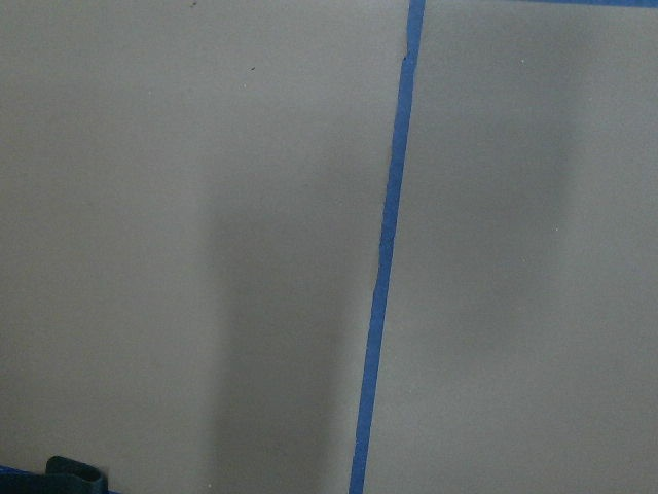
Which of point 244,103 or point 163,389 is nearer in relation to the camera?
point 244,103

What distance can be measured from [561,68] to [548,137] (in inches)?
1.78

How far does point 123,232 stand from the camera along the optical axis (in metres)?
0.366

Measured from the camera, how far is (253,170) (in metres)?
0.347

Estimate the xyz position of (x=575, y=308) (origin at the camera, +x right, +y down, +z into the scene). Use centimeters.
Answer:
(16.5, 4.2, 31.9)

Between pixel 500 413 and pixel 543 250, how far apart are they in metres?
0.117

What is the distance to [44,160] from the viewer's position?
37.2 cm

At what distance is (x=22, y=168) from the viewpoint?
1.232 ft

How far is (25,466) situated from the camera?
39.2cm

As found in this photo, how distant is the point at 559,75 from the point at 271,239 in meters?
0.224

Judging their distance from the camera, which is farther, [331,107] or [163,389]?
[163,389]

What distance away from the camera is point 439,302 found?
0.333 meters

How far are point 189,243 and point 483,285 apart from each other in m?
0.216

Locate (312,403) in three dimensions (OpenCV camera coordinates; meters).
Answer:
(-0.013, 0.117, 0.351)

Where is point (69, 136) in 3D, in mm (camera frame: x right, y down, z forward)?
(-202, -84, 368)

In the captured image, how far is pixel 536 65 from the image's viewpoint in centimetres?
31.4

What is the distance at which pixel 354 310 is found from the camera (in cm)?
34.2

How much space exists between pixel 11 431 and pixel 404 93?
41.3 cm

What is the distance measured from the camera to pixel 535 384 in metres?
0.326

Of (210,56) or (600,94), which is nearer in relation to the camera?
(600,94)

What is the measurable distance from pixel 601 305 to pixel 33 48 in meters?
0.458
